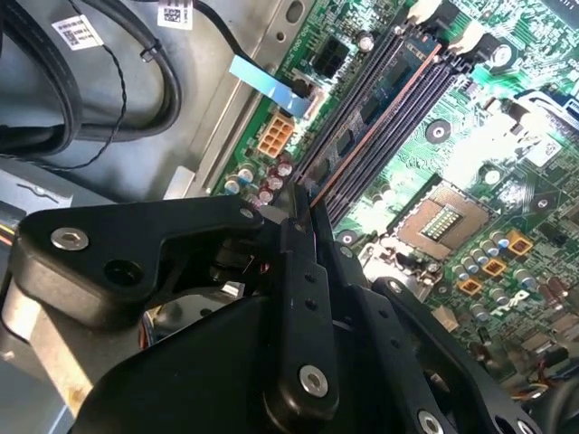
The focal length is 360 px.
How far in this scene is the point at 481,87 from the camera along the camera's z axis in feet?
0.522

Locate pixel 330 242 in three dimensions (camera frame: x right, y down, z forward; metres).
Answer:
(0.015, 0.010, 0.131)

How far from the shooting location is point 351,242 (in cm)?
20.8

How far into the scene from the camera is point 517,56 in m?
0.152

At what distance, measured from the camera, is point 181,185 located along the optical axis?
19.6 cm

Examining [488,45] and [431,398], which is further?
[488,45]

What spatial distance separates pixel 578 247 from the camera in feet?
0.672

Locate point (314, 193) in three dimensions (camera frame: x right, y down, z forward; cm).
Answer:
(1.2, -1.1, 16.7)

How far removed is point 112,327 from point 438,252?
0.185 metres

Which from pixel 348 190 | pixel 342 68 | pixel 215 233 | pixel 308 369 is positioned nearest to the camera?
pixel 308 369

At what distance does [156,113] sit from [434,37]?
13.4 cm

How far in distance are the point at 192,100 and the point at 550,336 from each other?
27.2cm

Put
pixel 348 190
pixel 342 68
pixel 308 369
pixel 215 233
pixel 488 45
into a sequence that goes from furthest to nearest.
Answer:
pixel 348 190, pixel 342 68, pixel 488 45, pixel 215 233, pixel 308 369

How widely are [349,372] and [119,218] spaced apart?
61 mm

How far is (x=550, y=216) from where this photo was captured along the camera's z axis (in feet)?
0.638

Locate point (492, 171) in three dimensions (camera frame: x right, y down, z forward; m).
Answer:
(0.103, -0.023, 0.179)

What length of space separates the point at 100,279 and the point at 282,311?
36 millimetres

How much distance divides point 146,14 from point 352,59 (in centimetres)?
9.3

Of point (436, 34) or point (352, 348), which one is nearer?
point (352, 348)

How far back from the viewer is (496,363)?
0.240 metres

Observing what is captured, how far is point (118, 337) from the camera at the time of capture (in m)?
0.067

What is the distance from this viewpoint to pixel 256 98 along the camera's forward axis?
173mm

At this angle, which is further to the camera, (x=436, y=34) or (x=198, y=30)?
(x=198, y=30)
